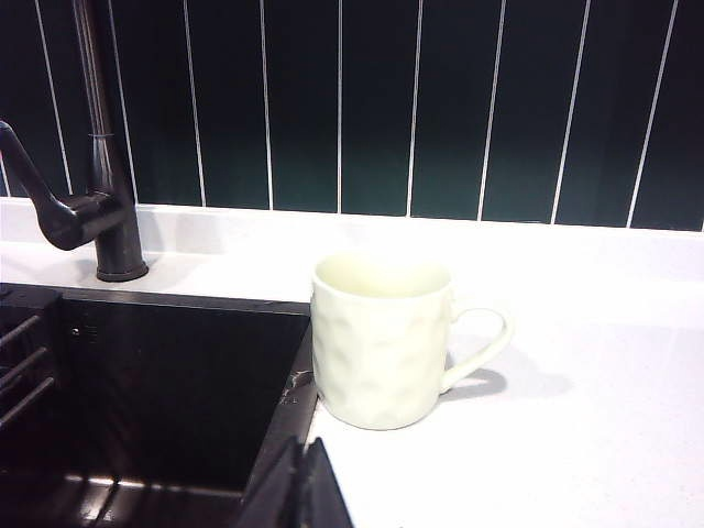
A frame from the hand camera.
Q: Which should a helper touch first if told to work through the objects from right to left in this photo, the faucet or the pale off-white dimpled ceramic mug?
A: the pale off-white dimpled ceramic mug
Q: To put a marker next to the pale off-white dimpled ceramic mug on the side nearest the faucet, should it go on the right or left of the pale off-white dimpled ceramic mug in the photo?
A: left
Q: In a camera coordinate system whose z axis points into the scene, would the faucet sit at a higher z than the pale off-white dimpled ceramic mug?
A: yes
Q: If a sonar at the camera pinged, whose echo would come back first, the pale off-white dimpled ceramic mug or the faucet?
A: the pale off-white dimpled ceramic mug
